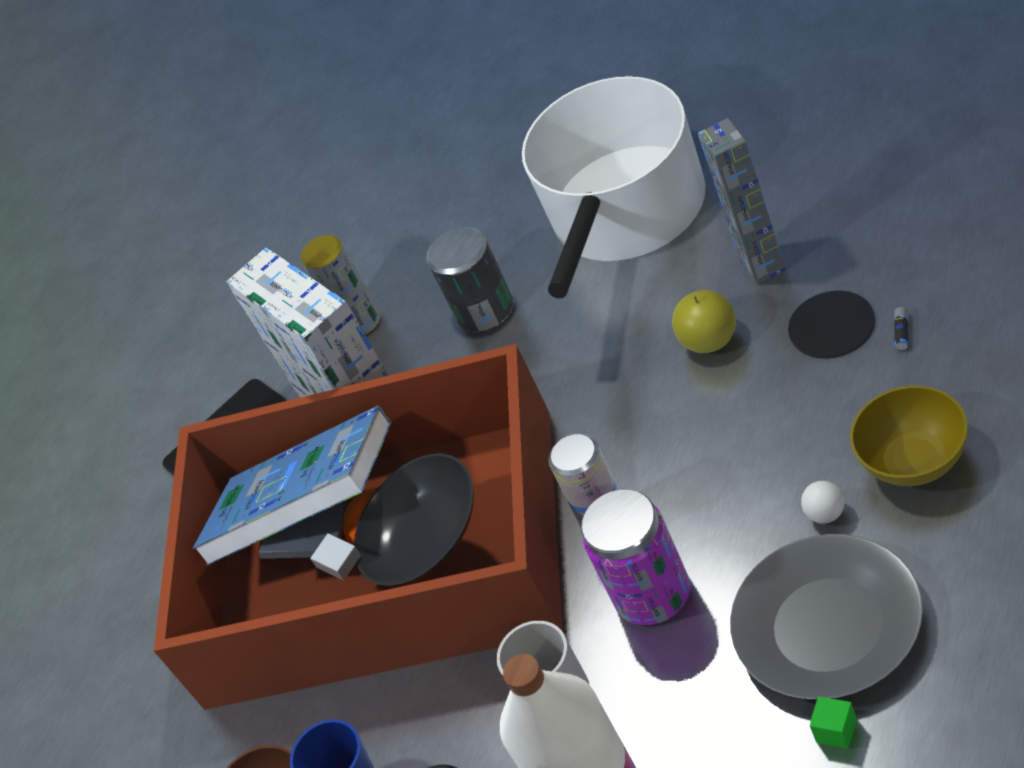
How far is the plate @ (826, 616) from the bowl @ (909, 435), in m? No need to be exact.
0.2
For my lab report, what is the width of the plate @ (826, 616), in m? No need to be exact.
0.2
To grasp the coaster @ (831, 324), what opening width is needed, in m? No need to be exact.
0.1
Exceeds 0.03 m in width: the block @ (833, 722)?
yes
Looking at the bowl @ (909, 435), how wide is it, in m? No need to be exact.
0.1
